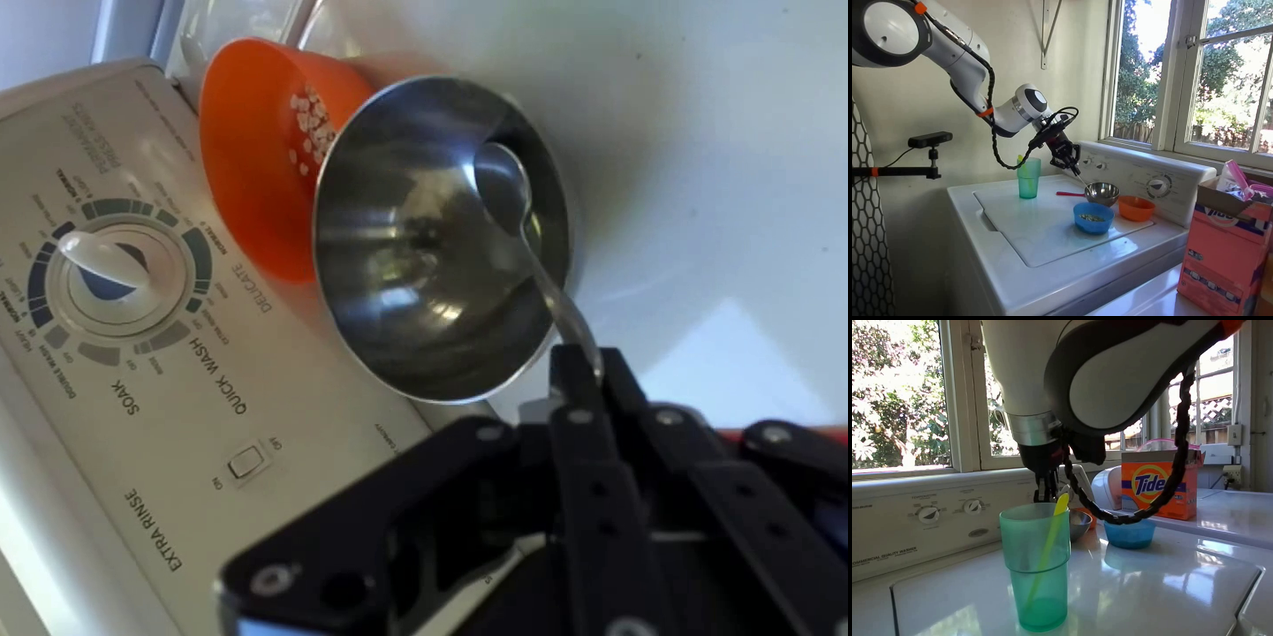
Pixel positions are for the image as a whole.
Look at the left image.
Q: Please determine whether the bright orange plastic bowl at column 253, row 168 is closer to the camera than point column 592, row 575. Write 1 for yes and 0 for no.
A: 0
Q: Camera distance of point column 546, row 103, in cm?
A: about 26.7 centimeters
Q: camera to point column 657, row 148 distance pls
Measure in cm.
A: about 24.0 centimeters
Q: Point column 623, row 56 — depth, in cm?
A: about 23.9 centimeters
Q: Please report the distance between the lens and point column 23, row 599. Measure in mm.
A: about 447 millimeters
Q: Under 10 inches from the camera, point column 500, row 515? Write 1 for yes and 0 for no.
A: 1
